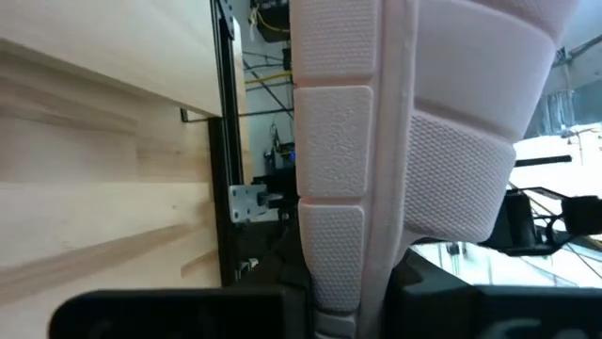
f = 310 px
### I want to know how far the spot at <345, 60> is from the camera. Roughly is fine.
about 7 centimeters

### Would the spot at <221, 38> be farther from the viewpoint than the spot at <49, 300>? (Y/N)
Y

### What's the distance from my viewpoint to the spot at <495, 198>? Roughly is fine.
about 7 centimeters

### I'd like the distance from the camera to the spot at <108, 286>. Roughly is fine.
about 22 centimeters

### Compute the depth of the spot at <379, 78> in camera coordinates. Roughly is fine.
about 7 centimeters

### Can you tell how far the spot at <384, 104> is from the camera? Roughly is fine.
about 7 centimeters

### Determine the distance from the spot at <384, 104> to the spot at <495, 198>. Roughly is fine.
about 4 centimeters

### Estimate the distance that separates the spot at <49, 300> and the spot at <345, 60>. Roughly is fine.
about 22 centimeters

